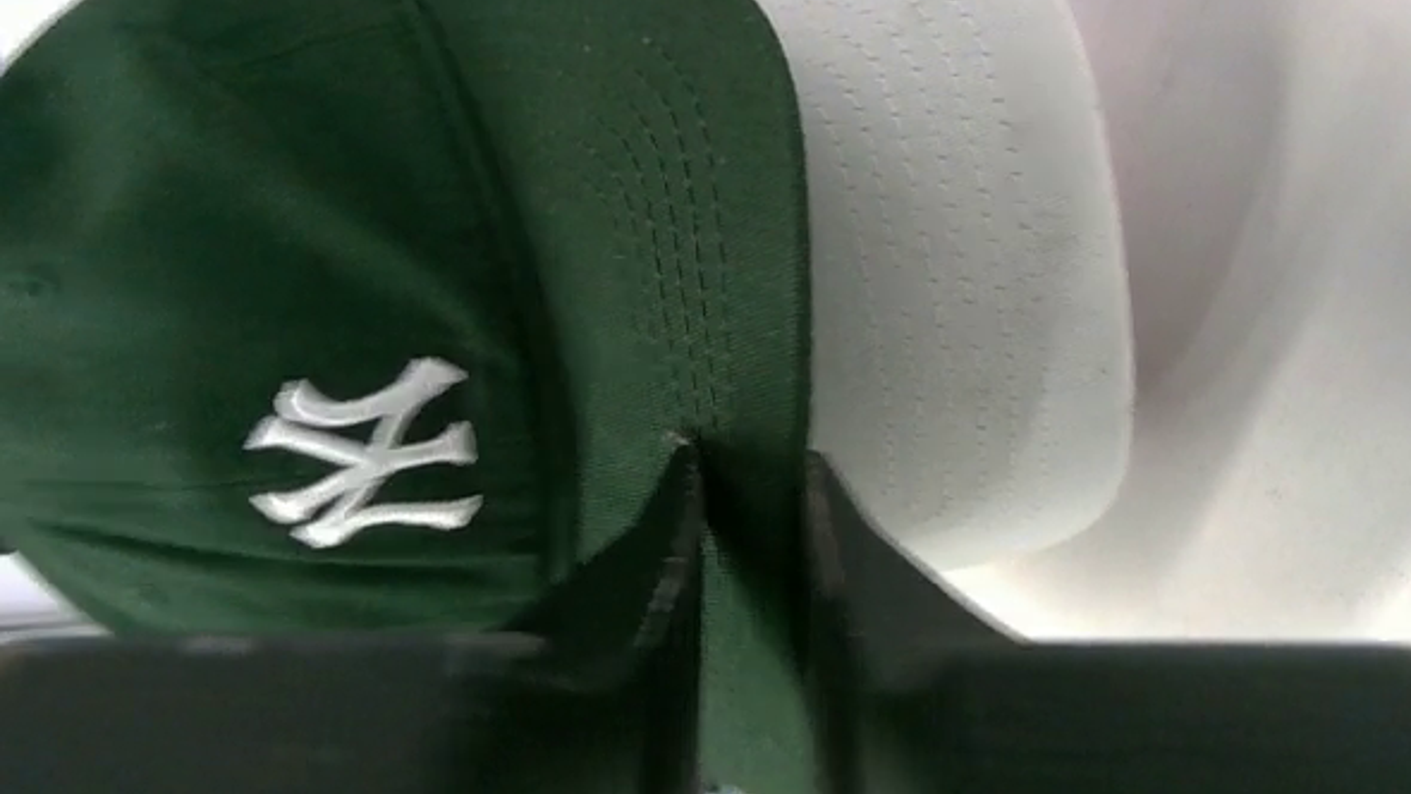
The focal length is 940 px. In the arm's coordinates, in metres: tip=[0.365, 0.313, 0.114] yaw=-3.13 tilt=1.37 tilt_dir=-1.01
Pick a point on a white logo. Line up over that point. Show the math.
White logo: pixel (359, 450)
Spot straight below the gripper: (1254, 436)
Error right in the image ≈ -0.042 m
Error up in the image ≈ -0.001 m
Image right, in the arm's axes = (cos(yaw), sin(yaw)) = (cos(-3.13), sin(-3.13)) = (-1.000, -0.012)
Image up, in the arm's axes = (-sin(yaw), cos(yaw)) = (0.012, -1.000)
Move = error right * image right + error up * image up = -0.042 * (-1.000, -0.012) + (-0.001) * (0.012, -1.000) = (0.042, 0.002) m
Target = tip + move = (0.365, 0.313) + (0.042, 0.002) = (0.407, 0.315) m
Distance to move = sqrt(0.042^2 + 0.002^2) = 0.042 m
Lined up before moving (within 0.02 m)? 0.042 >= 0.02, so no
